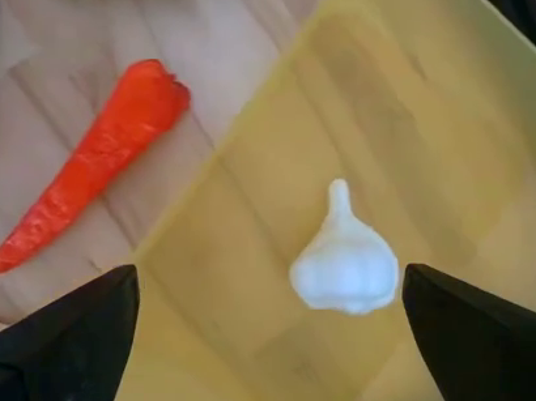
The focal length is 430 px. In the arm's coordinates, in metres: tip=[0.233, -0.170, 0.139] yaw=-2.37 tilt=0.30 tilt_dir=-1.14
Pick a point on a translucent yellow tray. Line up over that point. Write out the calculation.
Translucent yellow tray: at (463, 131)
Spot straight below the gripper: (222, 223)
Offset right in the image ≈ 0.148 m
Offset up in the image ≈ 0.056 m
Image right, in the arm's axes = (cos(yaw), sin(yaw)) = (cos(-2.37), sin(-2.37)) = (-0.717, -0.697)
Image up, in the arm's axes = (-sin(yaw), cos(yaw)) = (0.697, -0.717)
Move = offset right · image right + offset up · image up = 0.148 · (-0.717, -0.697) + 0.056 · (0.697, -0.717) = (-0.067, -0.143) m
New position = tip + move = (0.233, -0.170) + (-0.067, -0.143) = (0.166, -0.313) m
Length of the move = √((-0.067)² + (-0.143)²) = 0.158 m
Lined up before moving (within 0.02 m)? 0.158 ≥ 0.02, so no
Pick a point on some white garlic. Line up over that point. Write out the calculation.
White garlic: at (344, 265)
Spot straight below the gripper: (222, 223)
Offset right in the image ≈ 0.057 m
Offset up in the image ≈ -0.018 m
Image right, in the arm's axes = (cos(yaw), sin(yaw)) = (cos(-2.37), sin(-2.37)) = (-0.717, -0.697)
Image up, in the arm's axes = (-sin(yaw), cos(yaw)) = (0.697, -0.717)
Move = offset right · image right + offset up · image up = 0.057 · (-0.717, -0.697) + (-0.018) · (0.697, -0.717) = (-0.053, -0.027) m
New position = tip + move = (0.233, -0.170) + (-0.053, -0.027) = (0.180, -0.197) m
Length of the move = √((-0.053)² + (-0.027)²) = 0.059 m
Lined up before moving (within 0.02 m)? 0.059 ≥ 0.02, so no
